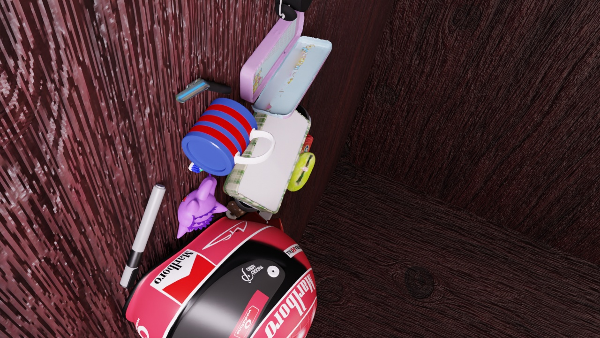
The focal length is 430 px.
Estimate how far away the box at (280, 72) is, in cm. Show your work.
Edge pixels: (303, 14), (240, 96)
Actual size across the line of sight ~ 17.7 cm
Size in the image = sqrt((303 - 240)**2 + (96 - 14)**2) = 103 px
Distance = focal length * actual size / size in the image = 430 * 17.7 / 103 = 73.9 cm
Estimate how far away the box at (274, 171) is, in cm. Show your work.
Edge pixels: (302, 108), (263, 211)
Actual size across the line of sight ~ 20.7 cm
Size in the image = sqrt((302 - 263)**2 + (211 - 108)**2) = 110 px
Distance = focal length * actual size / size in the image = 430 * 20.7 / 110 = 80.9 cm
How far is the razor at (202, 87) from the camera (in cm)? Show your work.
Edge pixels: (175, 98), (231, 87)
Actual size across the line of sight ~ 7.3 cm
Size in the image = sqrt((231 - 175)**2 + (98 - 87)**2) = 57 px
Distance = focal length * actual size / size in the image = 430 * 7.3 / 57 = 55.1 cm
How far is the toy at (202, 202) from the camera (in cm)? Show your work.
Edge pixels: (210, 174), (177, 237)
Actual size across the line of sight ~ 10.7 cm
Size in the image = sqrt((210 - 177)**2 + (237 - 174)**2) = 71 px
Distance = focal length * actual size / size in the image = 430 * 10.7 / 71 = 64.8 cm
